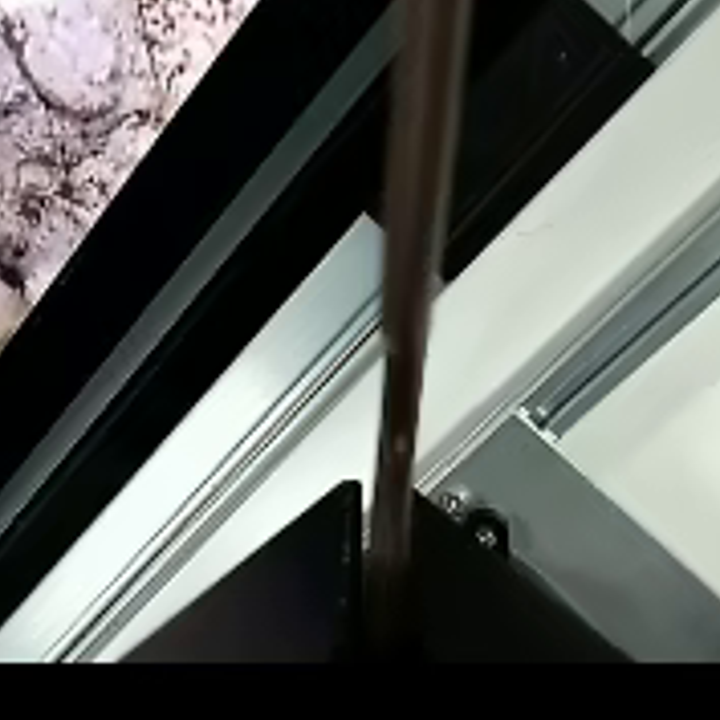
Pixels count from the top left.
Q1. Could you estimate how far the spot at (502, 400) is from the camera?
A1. About 34.7 centimetres.

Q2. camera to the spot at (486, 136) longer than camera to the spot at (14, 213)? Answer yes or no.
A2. No.

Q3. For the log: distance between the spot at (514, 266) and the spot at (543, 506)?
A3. About 8.2 centimetres.

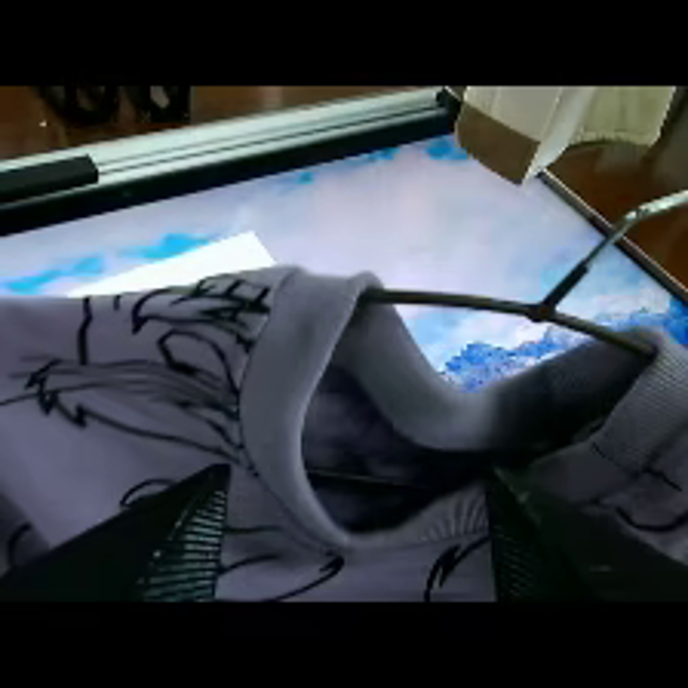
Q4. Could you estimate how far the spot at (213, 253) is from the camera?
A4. About 85.5 centimetres.

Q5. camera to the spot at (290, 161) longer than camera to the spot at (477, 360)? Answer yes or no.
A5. Yes.

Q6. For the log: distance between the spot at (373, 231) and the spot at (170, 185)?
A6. About 26.4 centimetres.

